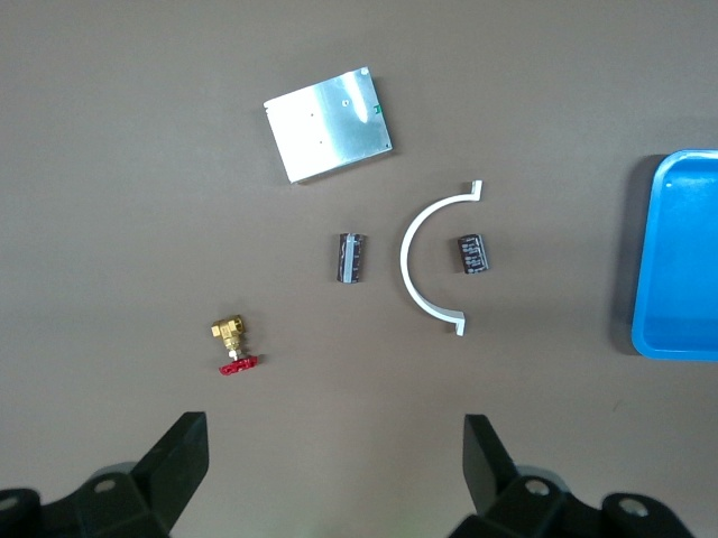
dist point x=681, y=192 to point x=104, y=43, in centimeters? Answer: approximately 75.4cm
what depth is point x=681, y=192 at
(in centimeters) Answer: approximately 54.8cm
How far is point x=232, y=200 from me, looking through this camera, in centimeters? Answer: approximately 57.2cm
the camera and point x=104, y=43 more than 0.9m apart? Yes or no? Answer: no
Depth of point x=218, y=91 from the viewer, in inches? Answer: approximately 21.6in
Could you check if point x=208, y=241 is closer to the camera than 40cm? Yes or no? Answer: no
